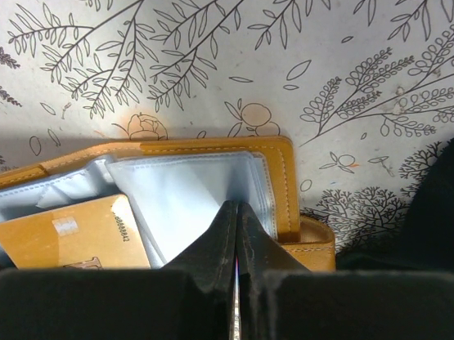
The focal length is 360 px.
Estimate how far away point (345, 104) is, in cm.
11.1
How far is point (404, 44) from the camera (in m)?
0.10
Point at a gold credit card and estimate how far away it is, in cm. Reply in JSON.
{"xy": [83, 235], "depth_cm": 15.5}
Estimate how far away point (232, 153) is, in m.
0.13
